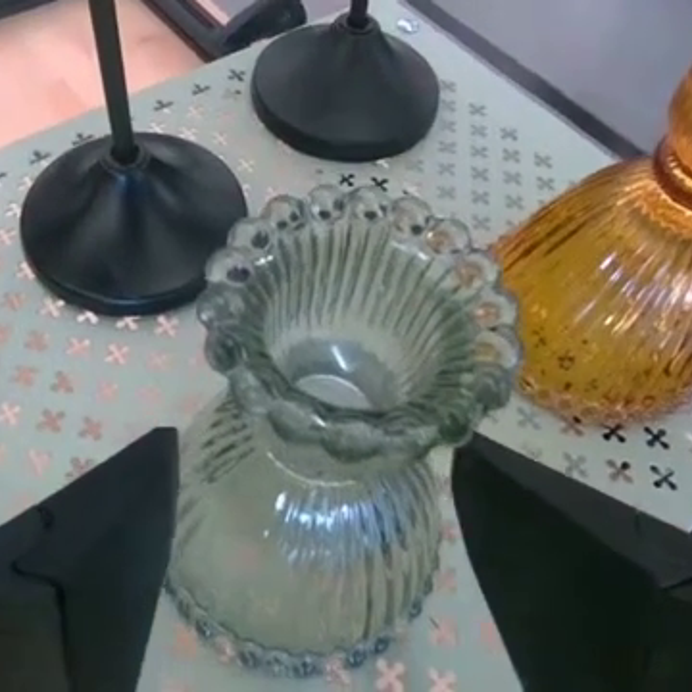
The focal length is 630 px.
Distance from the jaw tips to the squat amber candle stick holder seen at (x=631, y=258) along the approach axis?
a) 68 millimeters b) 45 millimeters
b)

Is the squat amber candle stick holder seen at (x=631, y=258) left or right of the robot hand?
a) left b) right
b)

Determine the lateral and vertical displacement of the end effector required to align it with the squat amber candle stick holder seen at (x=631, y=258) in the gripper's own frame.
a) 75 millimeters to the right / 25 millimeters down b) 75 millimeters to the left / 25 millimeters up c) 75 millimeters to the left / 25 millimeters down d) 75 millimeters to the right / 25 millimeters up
d)

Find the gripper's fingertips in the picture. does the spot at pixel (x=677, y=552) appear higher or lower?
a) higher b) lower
b)

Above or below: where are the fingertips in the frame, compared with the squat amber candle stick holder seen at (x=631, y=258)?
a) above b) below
b)

